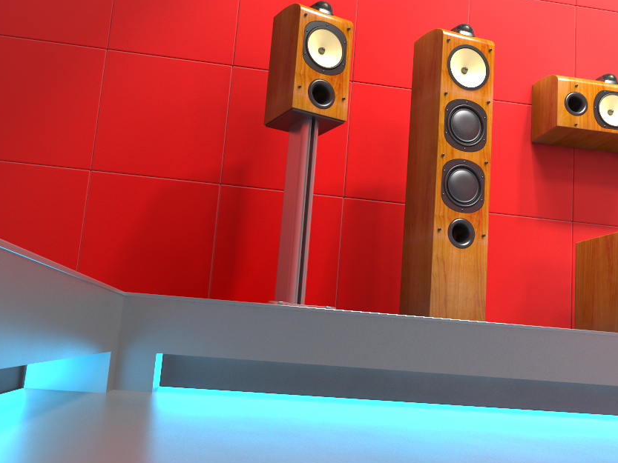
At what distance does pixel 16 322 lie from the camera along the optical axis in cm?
87

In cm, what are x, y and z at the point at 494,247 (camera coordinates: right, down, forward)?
(78, 7, 274)

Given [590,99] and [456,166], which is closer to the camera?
[456,166]

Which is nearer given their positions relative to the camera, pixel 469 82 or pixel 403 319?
pixel 403 319

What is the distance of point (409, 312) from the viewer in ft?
7.25

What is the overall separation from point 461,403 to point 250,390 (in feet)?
2.13

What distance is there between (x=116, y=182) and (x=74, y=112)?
0.32 m

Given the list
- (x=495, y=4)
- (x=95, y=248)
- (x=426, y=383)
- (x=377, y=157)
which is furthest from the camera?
(x=495, y=4)

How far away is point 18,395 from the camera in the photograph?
4.70 ft

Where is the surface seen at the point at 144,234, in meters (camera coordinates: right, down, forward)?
(-0.64, 0.01, 2.56)

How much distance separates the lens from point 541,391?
206 centimetres

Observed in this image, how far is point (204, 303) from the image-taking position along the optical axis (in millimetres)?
1771

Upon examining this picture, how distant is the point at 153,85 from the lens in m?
2.65

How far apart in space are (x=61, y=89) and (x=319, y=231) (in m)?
1.16

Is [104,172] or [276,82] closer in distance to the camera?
[276,82]

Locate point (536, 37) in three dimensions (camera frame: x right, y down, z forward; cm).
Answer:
(101, -87, 291)

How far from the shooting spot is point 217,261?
2578 millimetres

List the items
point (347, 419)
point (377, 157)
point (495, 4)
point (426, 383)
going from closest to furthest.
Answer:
1. point (347, 419)
2. point (426, 383)
3. point (377, 157)
4. point (495, 4)

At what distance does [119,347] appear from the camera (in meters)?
1.73

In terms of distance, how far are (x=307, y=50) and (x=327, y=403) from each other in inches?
44.2

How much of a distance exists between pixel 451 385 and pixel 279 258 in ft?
2.25

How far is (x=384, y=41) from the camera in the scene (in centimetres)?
281

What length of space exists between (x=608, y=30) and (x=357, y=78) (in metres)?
1.21
